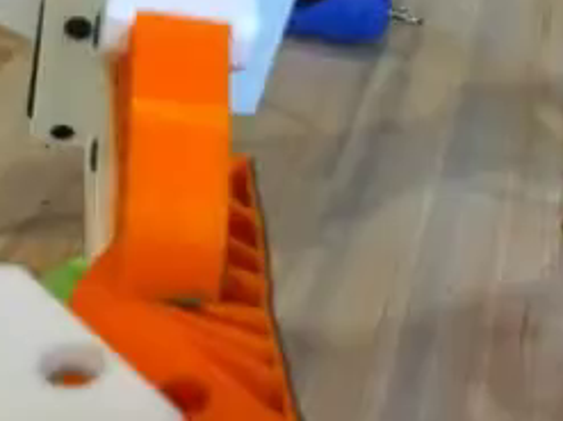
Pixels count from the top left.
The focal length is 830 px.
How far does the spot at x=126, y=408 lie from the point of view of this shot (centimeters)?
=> The distance between the lens and the spot at x=126, y=408 is 10.0 centimeters.
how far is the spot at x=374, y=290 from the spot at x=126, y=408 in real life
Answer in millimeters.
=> The Euclidean distance from the spot at x=126, y=408 to the spot at x=374, y=290 measures 312 millimeters.
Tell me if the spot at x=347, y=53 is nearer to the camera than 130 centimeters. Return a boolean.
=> True
